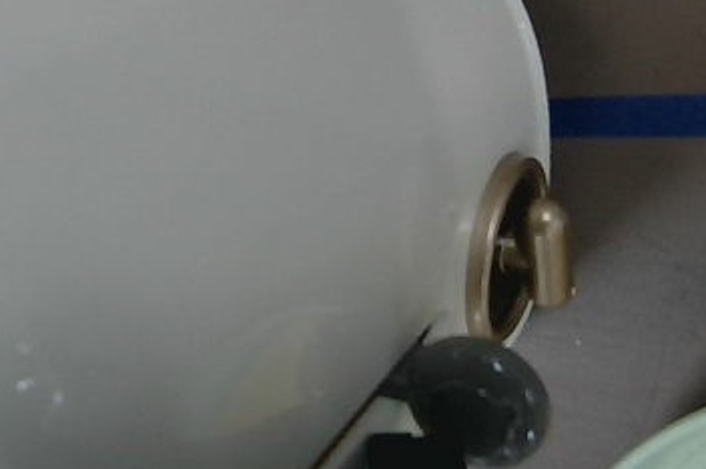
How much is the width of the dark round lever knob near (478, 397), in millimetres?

26

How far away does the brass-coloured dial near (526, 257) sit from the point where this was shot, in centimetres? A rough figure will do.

19

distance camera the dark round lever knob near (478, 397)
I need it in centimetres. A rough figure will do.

16

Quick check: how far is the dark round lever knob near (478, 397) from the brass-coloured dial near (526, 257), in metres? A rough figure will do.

0.04

